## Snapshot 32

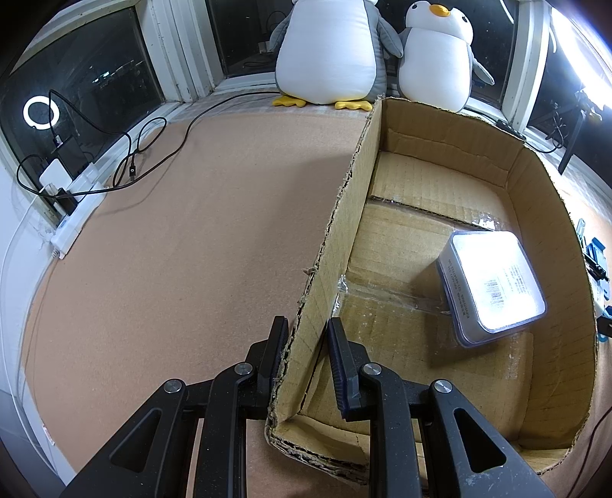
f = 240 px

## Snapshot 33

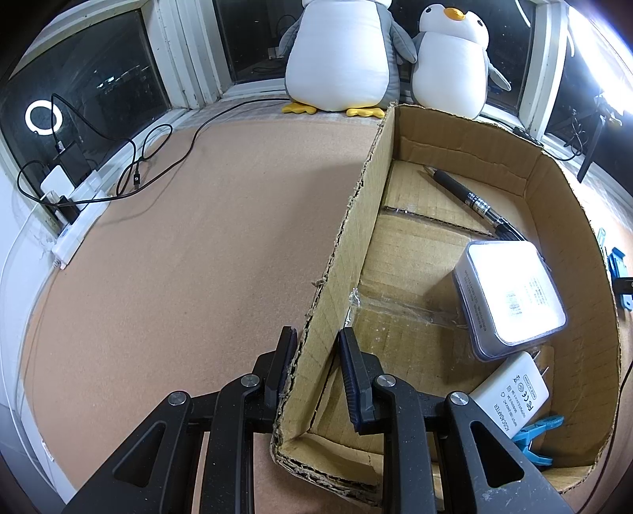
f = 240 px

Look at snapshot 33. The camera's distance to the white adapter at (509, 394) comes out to 3.1 in.
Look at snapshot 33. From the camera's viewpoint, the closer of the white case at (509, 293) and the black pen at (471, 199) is the white case.
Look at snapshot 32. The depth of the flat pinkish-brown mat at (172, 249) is 7.2 in.
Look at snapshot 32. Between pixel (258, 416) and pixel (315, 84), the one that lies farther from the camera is pixel (315, 84).
